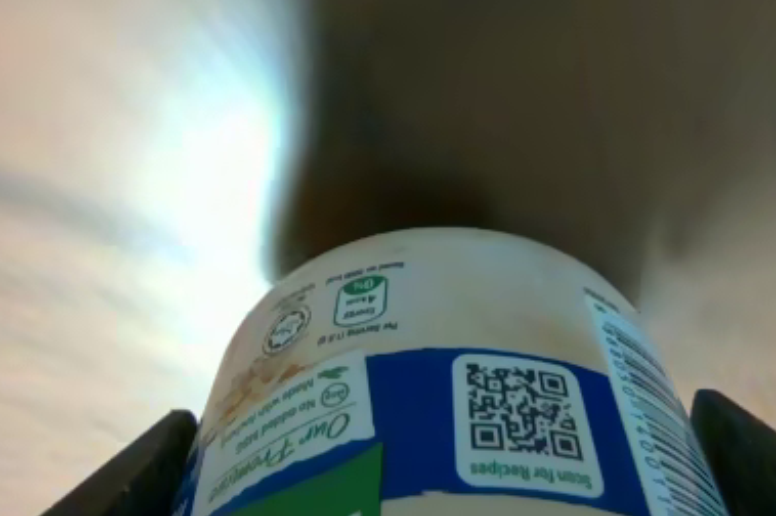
Q: How wide do my fingers need to spread to hold the small QR code seen at (519,398) (meters)? No need to be exact. Digits only.
A: 0.01
Q: Report the depth value at the barcode seen at (686,508). (in meters) No need to be exact. Digits only.
A: 0.06
Q: What depth would a depth sensor at the camera report for the small QR code seen at (519,398) (meters)? No need to be exact. Digits only.
A: 0.07
Q: What's the 3D distance the barcode seen at (686,508) to the small QR code seen at (519,398) (meters)? No need to be exact. Digits only.
A: 0.02
